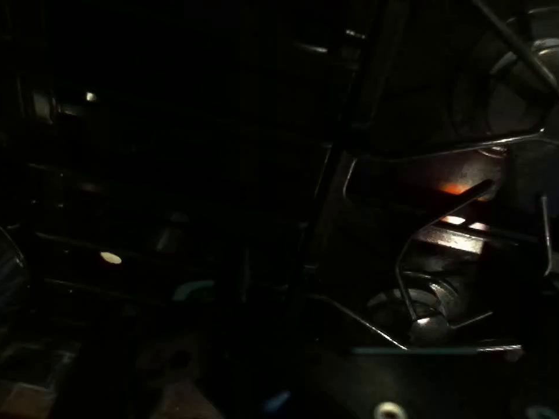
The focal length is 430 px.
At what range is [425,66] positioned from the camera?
282 mm

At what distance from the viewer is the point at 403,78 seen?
0.288 meters

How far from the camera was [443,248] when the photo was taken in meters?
0.359

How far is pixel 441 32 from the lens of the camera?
0.269 metres

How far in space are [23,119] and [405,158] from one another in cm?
28.5

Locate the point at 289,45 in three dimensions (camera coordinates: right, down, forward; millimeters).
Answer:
(6, -107, 277)

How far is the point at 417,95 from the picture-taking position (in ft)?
0.966

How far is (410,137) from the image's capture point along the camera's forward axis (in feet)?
1.028

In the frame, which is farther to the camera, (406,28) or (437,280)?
(437,280)

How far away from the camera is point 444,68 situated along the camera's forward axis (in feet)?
0.924

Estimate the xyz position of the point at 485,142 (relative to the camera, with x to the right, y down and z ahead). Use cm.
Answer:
(13.4, -4.3, 27.8)

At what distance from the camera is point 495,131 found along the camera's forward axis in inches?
11.41

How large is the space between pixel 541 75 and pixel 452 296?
20.8cm

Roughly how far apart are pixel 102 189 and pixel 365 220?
8.74 inches

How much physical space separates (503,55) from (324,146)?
5.03 inches

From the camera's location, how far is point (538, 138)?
271 mm

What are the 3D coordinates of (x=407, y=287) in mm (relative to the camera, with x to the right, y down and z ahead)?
(115, 70, 382)

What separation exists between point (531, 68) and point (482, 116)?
46mm

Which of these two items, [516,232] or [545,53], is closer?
[545,53]

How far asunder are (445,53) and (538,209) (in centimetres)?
15.1

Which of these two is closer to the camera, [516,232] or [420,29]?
[420,29]
